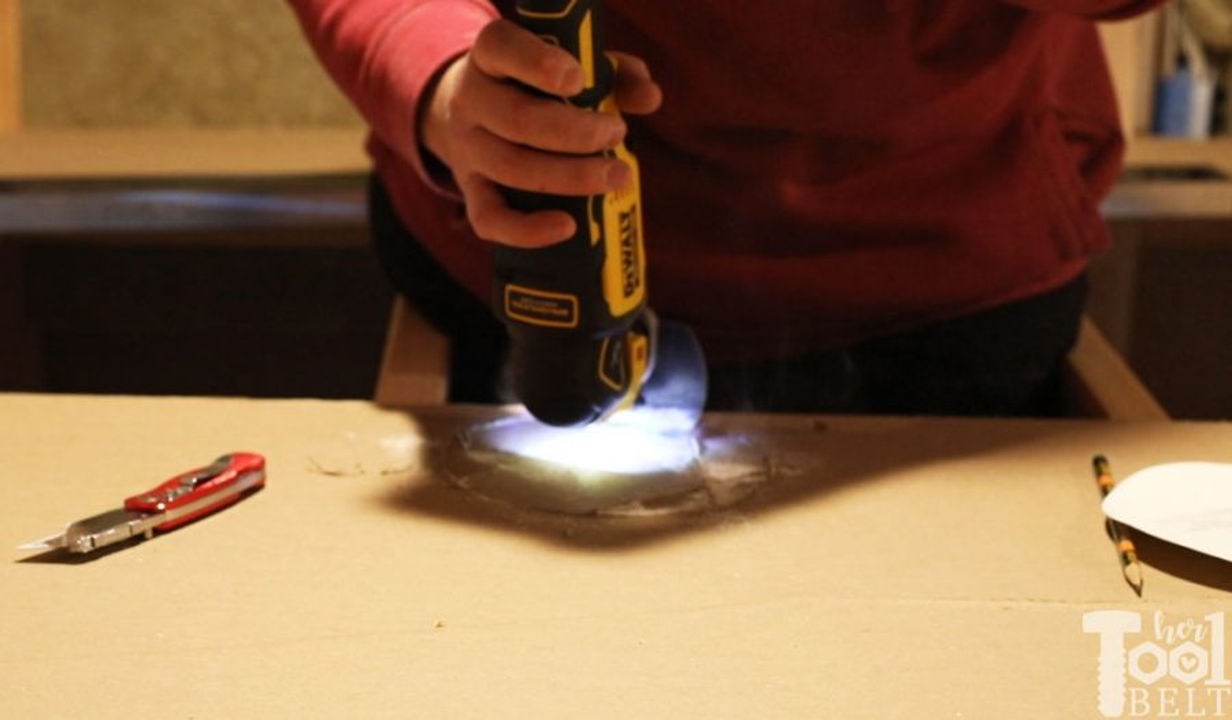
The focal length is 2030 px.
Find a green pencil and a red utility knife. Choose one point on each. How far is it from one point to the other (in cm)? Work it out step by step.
Green pencil: pixel (1117, 530), depth ≈ 125.1 cm
Red utility knife: pixel (164, 505), depth ≈ 124.7 cm
Difference in the image plane ≈ 58.6 cm
Depth difference = 125.1 - 124.7 = 0.4 cm
Distance = √(difference in the image plane² + depth difference²) = √(58.6² + 0.4²) = 58.6 cm
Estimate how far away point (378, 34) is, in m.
1.50
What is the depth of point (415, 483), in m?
1.33
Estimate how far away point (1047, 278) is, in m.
1.63
